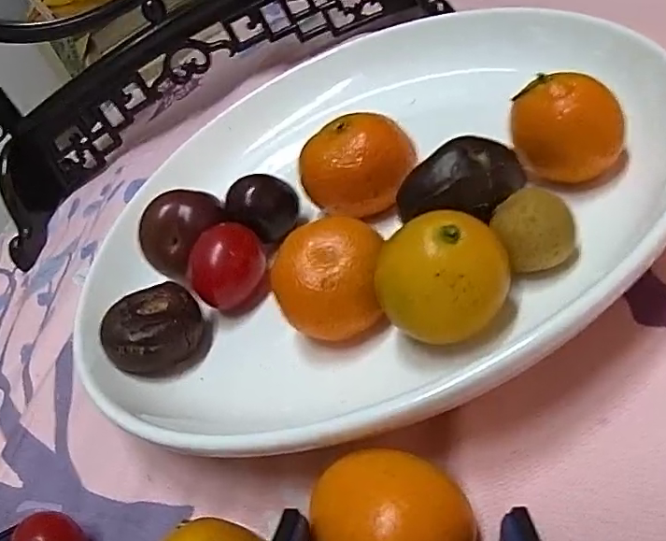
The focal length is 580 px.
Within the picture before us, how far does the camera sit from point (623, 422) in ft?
0.41

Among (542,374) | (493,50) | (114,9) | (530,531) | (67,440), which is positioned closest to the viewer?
(530,531)

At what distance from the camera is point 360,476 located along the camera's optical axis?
11.7cm

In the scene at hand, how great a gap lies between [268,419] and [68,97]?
390 millimetres

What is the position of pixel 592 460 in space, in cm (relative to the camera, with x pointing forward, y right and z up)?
(12.3, 6.3, -4.5)

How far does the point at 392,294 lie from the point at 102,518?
137mm

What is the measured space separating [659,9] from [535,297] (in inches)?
9.89

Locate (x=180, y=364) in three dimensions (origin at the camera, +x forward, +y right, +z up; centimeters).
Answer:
(20.7, -5.7, -3.3)

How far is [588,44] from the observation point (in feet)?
0.73

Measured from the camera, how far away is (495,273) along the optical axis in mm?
141

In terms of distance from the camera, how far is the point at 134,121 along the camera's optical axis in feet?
1.52

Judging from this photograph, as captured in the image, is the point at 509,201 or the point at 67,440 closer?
the point at 509,201

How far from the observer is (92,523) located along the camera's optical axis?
7.36 inches

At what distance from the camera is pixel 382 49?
11.94 inches

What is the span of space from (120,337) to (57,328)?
14.0 centimetres

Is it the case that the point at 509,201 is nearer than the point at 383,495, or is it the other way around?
the point at 383,495

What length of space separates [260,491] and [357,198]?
0.358 feet

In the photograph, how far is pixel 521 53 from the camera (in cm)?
25.3

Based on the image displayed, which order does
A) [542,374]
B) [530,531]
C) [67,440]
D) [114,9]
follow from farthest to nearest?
1. [114,9]
2. [67,440]
3. [542,374]
4. [530,531]

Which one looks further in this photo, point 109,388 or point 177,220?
point 177,220

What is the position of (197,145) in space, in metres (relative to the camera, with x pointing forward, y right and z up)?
(0.309, -0.075, 0.071)

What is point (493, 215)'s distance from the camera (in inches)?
6.42

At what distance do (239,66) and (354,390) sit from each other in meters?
0.40
